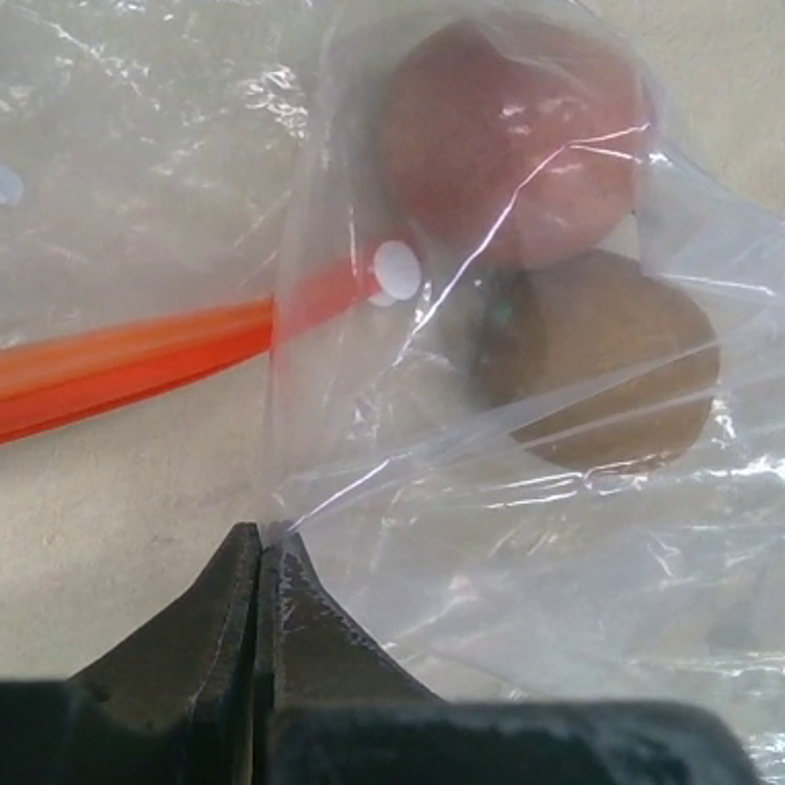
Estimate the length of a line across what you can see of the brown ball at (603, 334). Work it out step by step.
True span ≈ 6.7 cm
Edge pixels: (574, 469), (621, 257)
Span in the image = √((621 − 574)² + (469 − 257)²) = 217 px
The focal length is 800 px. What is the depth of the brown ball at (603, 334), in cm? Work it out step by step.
Distance = focal length × true span / span in the image = 800 × 6.7 / 217 = 24.7 cm
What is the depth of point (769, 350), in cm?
28.7
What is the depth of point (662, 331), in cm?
24.2
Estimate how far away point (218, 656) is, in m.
0.085
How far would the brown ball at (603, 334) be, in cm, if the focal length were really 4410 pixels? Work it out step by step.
Distance = focal length × true span / span in the image = 4410 × 6.7 / 217 = 136.2 cm
